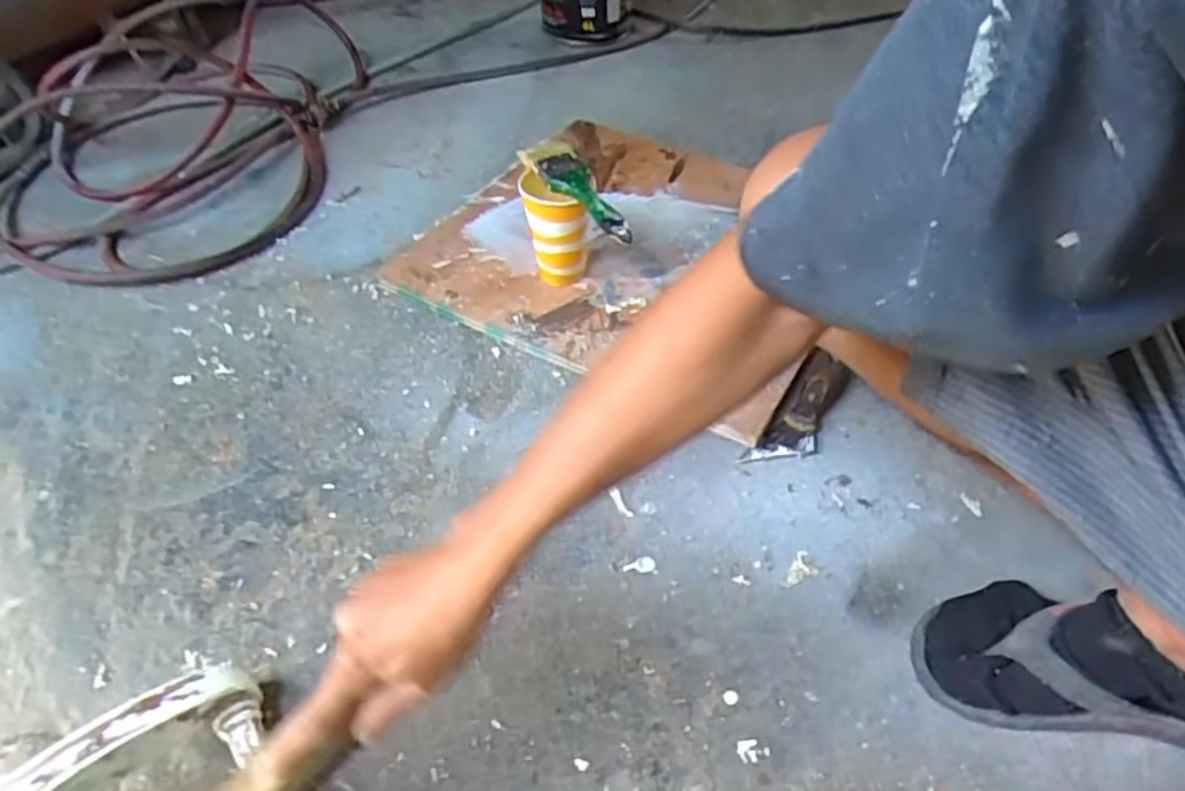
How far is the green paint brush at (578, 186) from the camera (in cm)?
74.1
